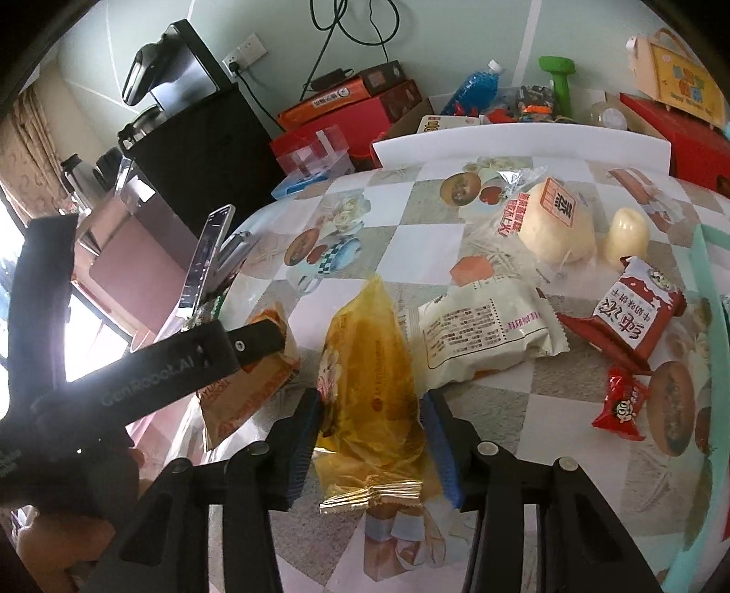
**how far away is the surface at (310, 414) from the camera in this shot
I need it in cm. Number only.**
9.8

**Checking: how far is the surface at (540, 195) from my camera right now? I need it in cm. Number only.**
12.9

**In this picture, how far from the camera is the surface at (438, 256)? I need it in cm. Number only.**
20.1

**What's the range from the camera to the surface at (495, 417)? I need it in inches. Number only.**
4.8

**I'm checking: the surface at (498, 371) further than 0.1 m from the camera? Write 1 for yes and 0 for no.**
1

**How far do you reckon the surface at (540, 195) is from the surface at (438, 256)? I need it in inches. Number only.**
3.5

